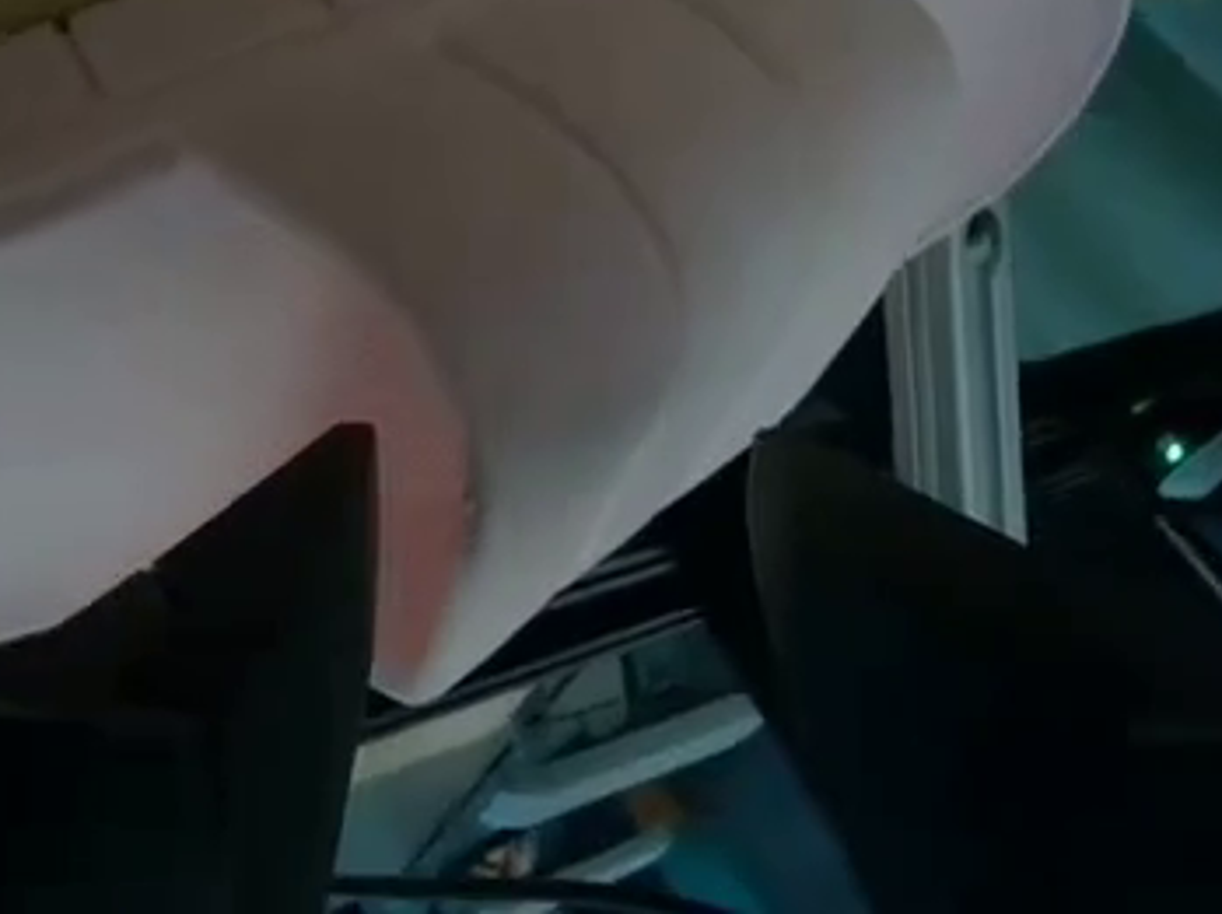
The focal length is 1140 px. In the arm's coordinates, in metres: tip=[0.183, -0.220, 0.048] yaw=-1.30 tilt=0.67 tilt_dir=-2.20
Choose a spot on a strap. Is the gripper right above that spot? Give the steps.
Strap: pixel (491, 355)
Spot straight below the gripper: (340, 138)
Error right in the image ≈ -0.004 m
Error up in the image ≈ 0.016 m (measured in the arm's xy plane; from this camera angle, the point appears below the landing spot)
Image right, in the arm's axes = (cos(yaw), sin(yaw)) = (cos(-1.30), sin(-1.30)) = (0.267, -0.964)
Image up, in the arm's axes = (-sin(yaw), cos(yaw)) = (0.964, 0.267)
Move = error right · image right + error up · image up = -0.004 · (0.267, -0.964) + 0.016 · (0.964, 0.267) = (0.014, 0.008) m
New position = tip + move = (0.183, -0.220) + (0.014, 0.008) = (0.197, -0.212) m
Distance to move = √(0.014² + 0.008²) = 0.016 m
Lined up (within 0.02 m)? 0.016 < 0.02, so yes
